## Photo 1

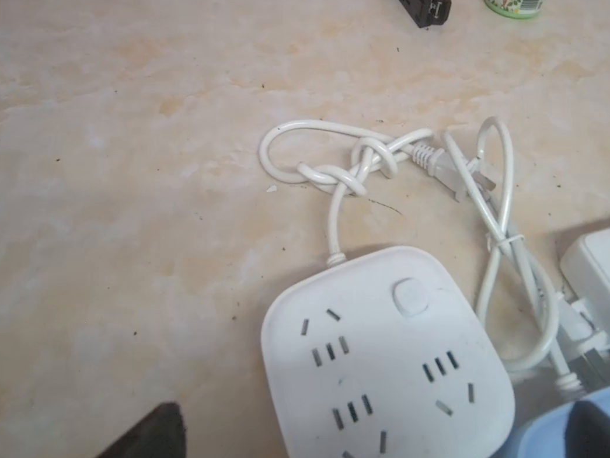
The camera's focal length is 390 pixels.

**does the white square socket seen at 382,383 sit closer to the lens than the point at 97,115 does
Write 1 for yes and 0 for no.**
1

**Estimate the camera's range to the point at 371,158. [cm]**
approximately 24.0 cm

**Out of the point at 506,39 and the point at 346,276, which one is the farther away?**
the point at 506,39

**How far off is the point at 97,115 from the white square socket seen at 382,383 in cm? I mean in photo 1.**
approximately 27.1 cm

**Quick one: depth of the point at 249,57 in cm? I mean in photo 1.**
approximately 34.8 cm

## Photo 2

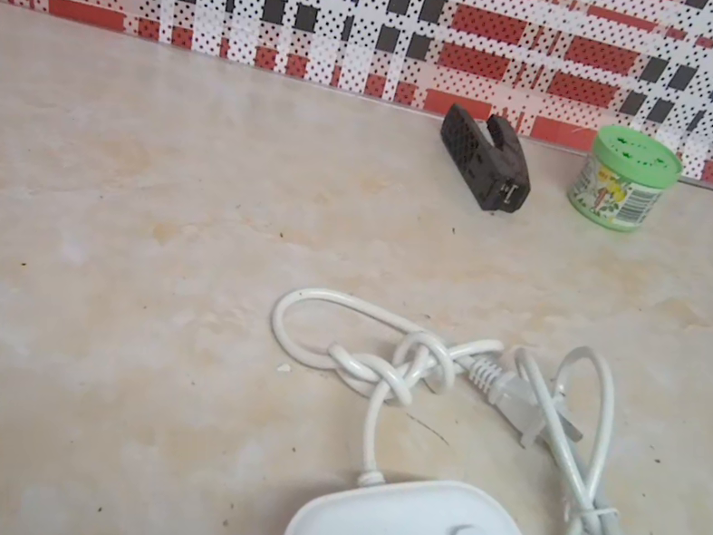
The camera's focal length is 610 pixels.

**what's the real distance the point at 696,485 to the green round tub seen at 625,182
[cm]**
approximately 22.8 cm

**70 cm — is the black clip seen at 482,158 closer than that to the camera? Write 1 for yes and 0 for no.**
1

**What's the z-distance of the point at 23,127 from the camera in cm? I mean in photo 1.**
approximately 31.1 cm

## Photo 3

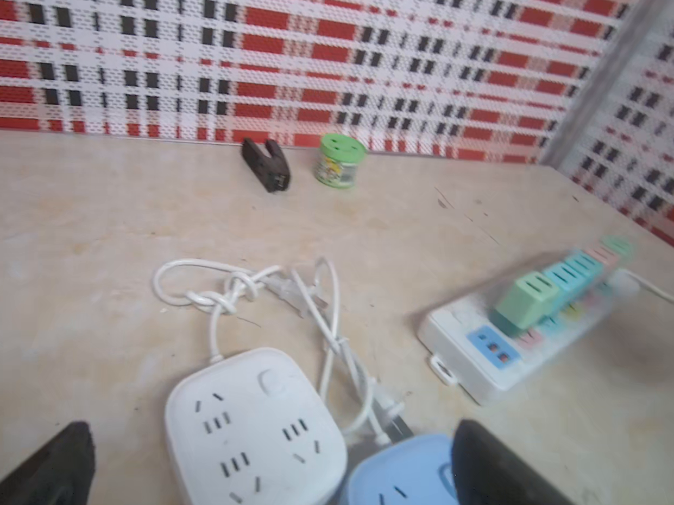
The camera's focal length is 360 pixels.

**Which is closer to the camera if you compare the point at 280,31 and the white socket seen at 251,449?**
the white socket seen at 251,449

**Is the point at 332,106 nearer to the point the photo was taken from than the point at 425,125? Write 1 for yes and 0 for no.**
1

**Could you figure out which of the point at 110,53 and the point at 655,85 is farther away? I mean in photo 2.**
the point at 655,85

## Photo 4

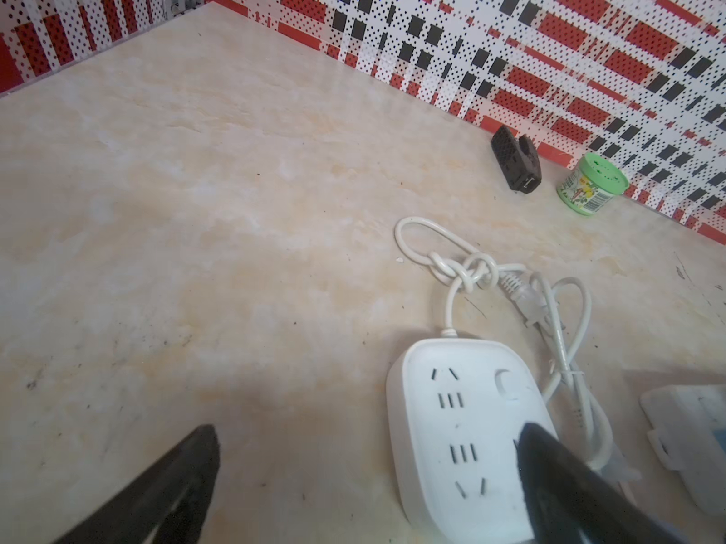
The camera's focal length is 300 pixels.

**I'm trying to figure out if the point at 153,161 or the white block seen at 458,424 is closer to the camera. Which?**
the white block seen at 458,424

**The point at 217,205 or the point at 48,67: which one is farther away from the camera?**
the point at 48,67

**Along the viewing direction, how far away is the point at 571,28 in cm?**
approximately 42.4 cm

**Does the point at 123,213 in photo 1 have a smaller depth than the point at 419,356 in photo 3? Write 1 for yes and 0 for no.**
1

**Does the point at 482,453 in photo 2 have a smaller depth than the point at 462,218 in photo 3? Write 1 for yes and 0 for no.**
1

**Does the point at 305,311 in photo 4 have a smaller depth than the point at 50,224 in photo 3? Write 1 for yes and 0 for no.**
1

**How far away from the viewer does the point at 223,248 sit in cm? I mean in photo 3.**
approximately 38.1 cm

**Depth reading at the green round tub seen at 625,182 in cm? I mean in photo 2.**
approximately 48.2 cm

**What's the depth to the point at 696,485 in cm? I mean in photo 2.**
approximately 32.5 cm

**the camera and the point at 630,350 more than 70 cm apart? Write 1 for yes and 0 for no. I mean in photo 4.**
0

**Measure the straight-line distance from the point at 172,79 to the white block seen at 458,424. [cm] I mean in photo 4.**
approximately 38.0 cm

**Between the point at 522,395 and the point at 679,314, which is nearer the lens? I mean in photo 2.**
the point at 522,395

